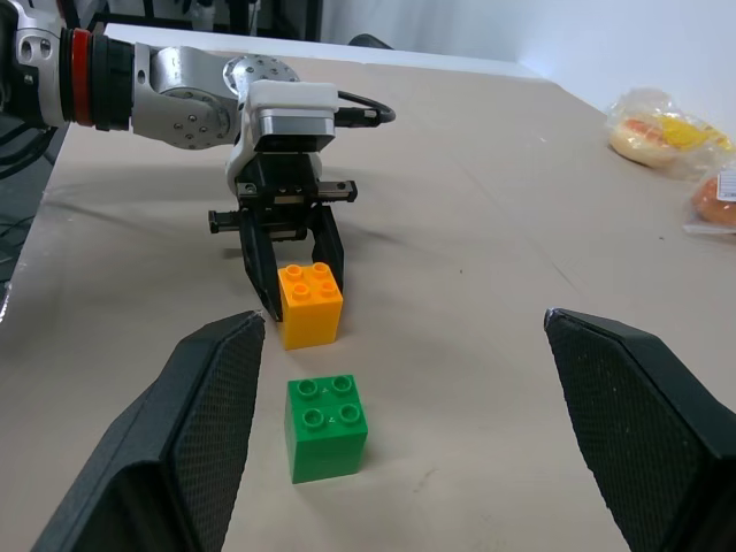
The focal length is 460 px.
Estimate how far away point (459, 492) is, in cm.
20.9
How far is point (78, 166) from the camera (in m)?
0.377
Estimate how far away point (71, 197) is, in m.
0.344
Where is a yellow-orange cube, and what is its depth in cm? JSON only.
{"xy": [311, 292], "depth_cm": 24.7}
